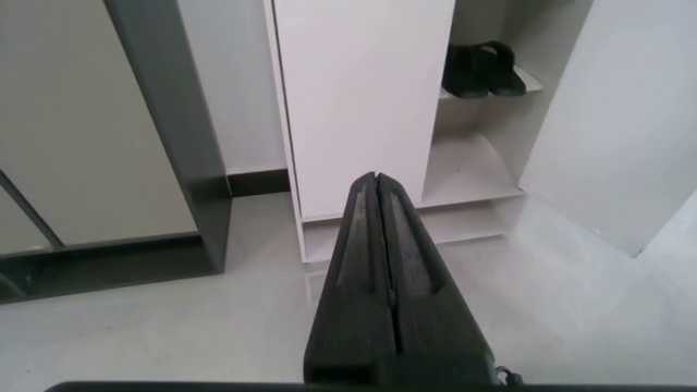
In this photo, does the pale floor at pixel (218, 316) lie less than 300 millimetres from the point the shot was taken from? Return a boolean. false
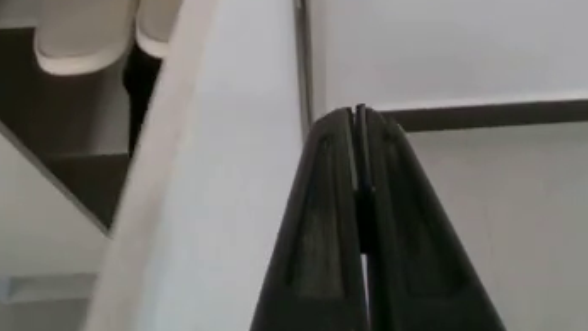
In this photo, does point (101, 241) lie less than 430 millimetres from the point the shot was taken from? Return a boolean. false
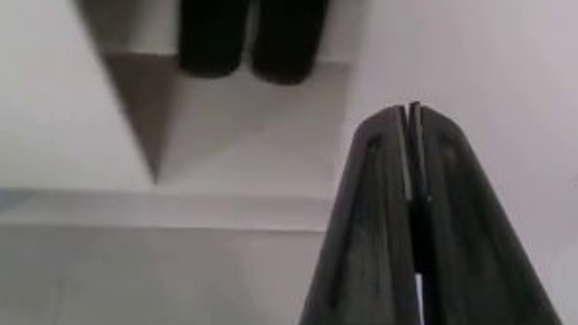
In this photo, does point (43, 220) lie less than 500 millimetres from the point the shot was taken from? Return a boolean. false
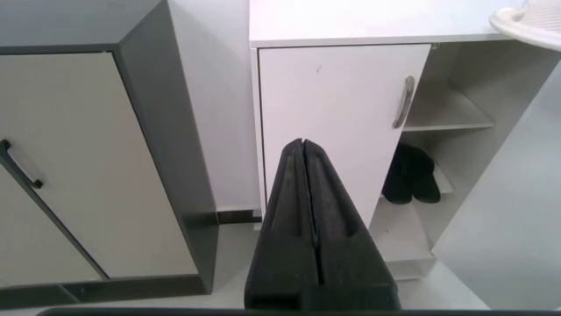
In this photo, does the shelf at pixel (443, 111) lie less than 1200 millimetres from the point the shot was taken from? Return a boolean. true
